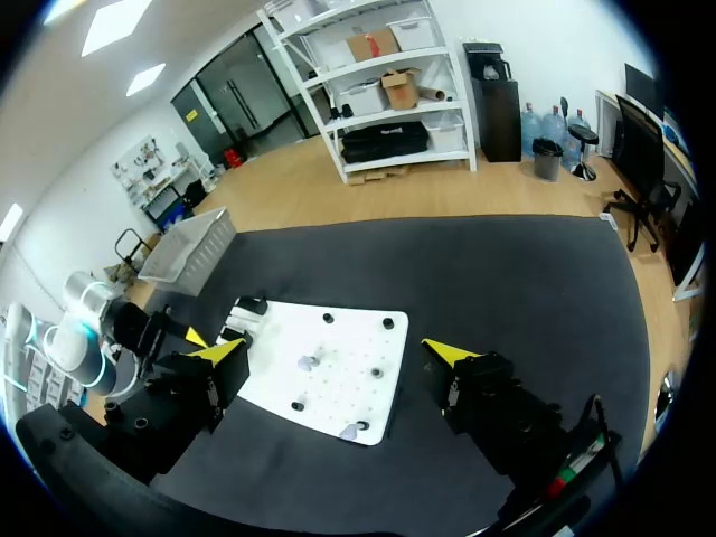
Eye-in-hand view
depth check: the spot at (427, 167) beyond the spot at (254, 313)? yes
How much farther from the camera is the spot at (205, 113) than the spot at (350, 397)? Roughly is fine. 3070 mm.
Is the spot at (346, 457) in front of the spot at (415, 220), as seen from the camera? yes
